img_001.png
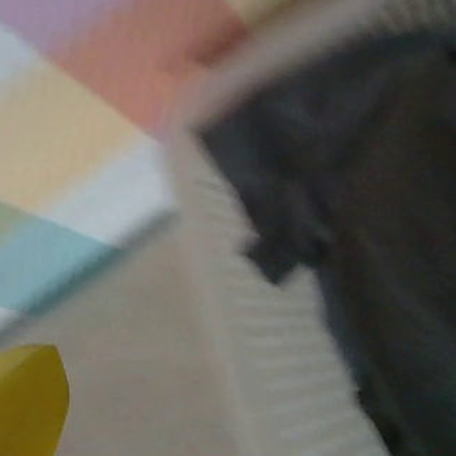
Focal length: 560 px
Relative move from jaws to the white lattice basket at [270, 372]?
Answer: Left by 18 mm; down by 130 mm; forward by 121 mm.
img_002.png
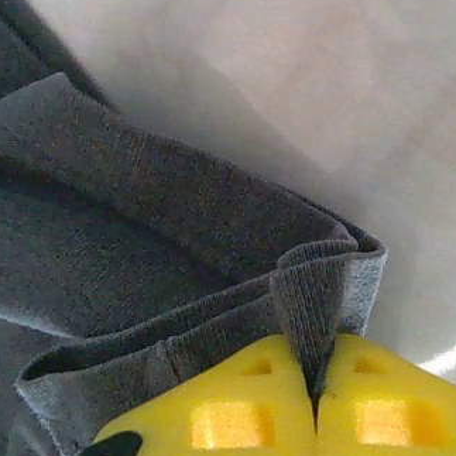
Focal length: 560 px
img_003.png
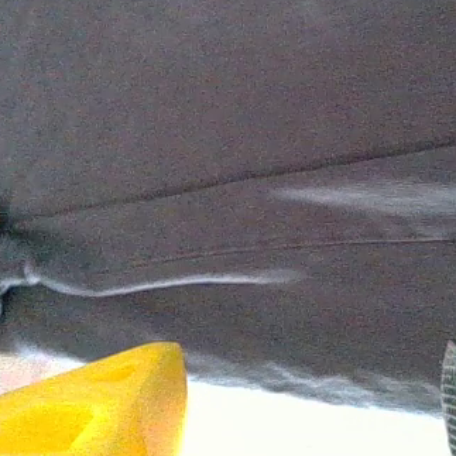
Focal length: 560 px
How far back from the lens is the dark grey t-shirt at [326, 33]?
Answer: 205 mm.
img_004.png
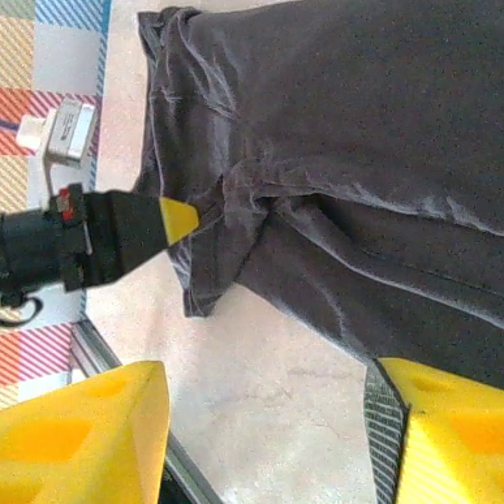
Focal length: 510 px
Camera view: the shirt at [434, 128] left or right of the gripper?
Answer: Right.
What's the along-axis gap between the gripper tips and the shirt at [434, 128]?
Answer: 198 mm.
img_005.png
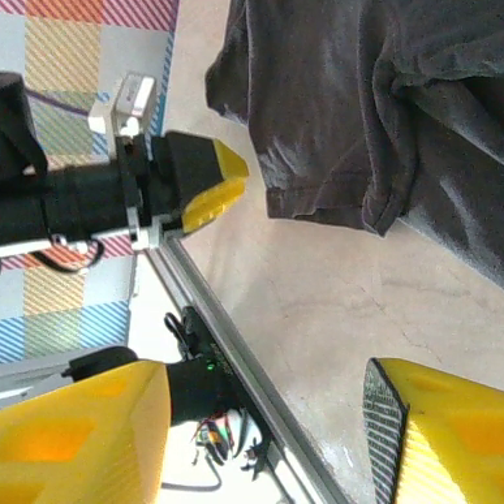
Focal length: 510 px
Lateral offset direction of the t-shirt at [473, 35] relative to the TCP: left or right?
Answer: Right.
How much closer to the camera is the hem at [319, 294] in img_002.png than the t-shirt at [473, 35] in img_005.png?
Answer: 147 mm.
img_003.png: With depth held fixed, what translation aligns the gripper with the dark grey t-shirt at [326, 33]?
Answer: Right by 6 mm; up by 24 mm.
